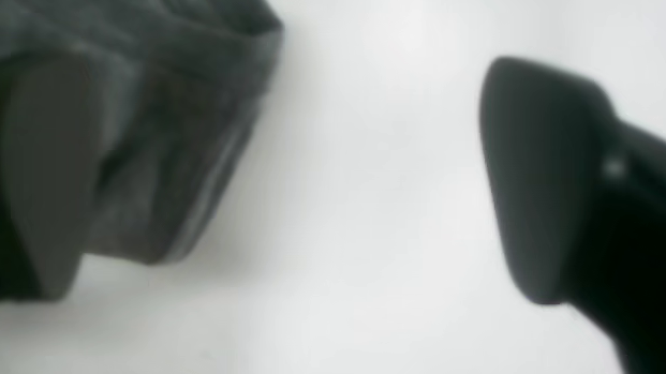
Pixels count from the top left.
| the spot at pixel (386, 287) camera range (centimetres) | 20 |
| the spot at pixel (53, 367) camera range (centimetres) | 19 |
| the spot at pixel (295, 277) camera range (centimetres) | 19 |
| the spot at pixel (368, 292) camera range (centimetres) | 20 |
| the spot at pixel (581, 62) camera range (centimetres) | 19 |
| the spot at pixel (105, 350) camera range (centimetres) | 19 |
